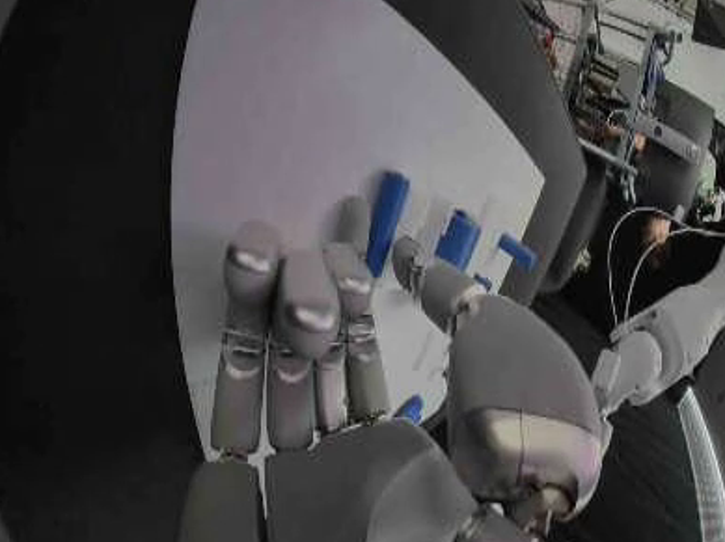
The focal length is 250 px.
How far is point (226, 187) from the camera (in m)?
0.085
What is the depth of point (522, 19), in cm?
14.3
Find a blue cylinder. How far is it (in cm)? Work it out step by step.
Position in the image: (457, 244)
Opposite edges: (444, 231), (473, 246)
Apparent span = sqrt((473 - 444)^2 + (246 - 231)^2) = 33 px
Actual span ≈ 2.2 cm
Depth = focal length * actual span / apparent span = 250 * 2.2 / 33 = 16.7 cm
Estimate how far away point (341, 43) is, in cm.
8.7
